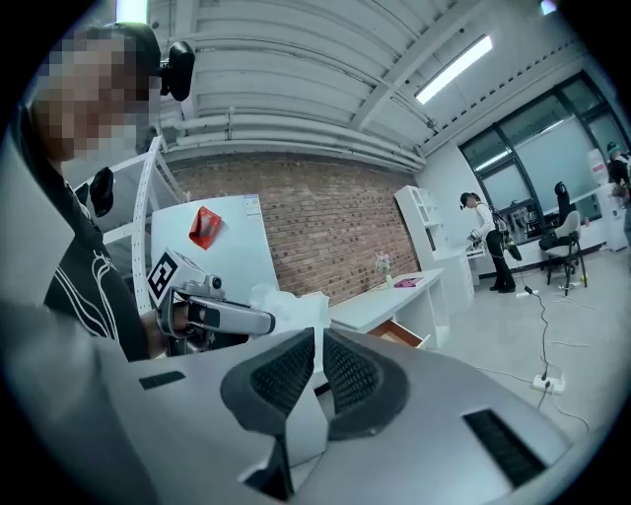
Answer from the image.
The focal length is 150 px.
Euclidean distance the surface at (x=434, y=232) to the surface at (x=302, y=132): 272 centimeters
the surface at (x=302, y=132) camera range: 146 centimeters
the surface at (x=241, y=324) camera range: 15 centimeters
distance from camera to the surface at (x=243, y=234): 64 centimeters
the surface at (x=293, y=161) camera distance: 167 centimeters
the surface at (x=434, y=232) distance to camera: 236 centimeters
depth at the surface at (x=379, y=215): 203 centimeters
point-to-point distance the surface at (x=293, y=161)–the surface at (x=243, y=234): 147 centimeters
